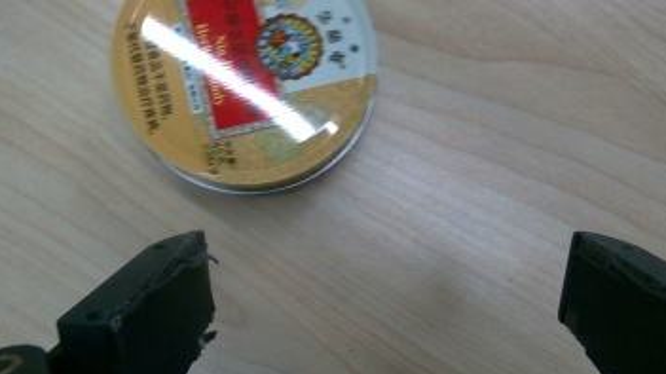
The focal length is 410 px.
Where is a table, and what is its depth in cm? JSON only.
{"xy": [520, 143], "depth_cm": 13.6}
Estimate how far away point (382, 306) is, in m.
0.128
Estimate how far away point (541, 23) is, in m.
0.140
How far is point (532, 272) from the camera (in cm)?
13.3
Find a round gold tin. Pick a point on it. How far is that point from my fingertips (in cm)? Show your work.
Where the fingertips would meet: pixel (384, 251), depth: about 11.2 cm
Round gold tin: pixel (243, 90), depth: about 10.7 cm
Ahead = object depth - fingertip depth = 10.7 - 11.2 = -0.5 cm
Right of the fingertips: about -3.7 cm
Down from the fingertips: about -4.2 cm
Straight-line distance = sqrt(ahead^2 + right^2 + down^2) = sqrt((-0.5)^2 + (-3.7)^2 + (-4.2)^2) = 5.6 cm
